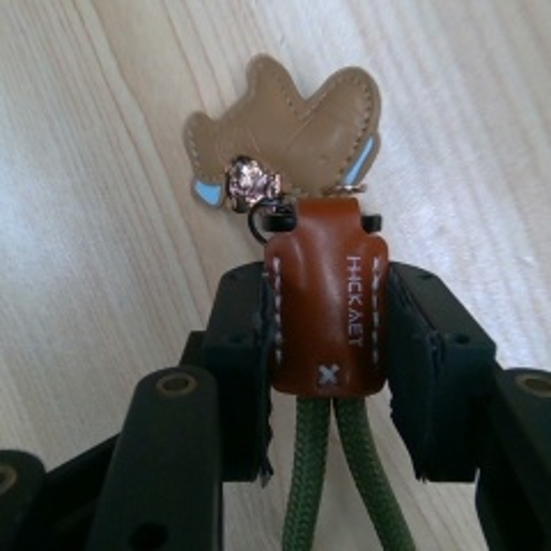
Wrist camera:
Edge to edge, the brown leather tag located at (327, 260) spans 19 millimeters.
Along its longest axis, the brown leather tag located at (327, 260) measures 34 millimeters.
